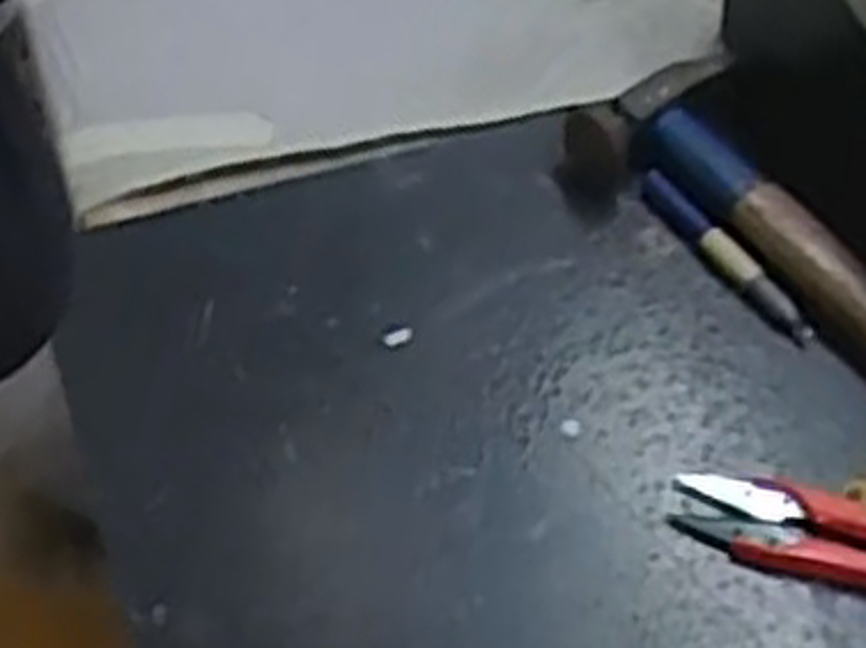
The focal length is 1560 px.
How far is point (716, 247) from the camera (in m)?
0.560
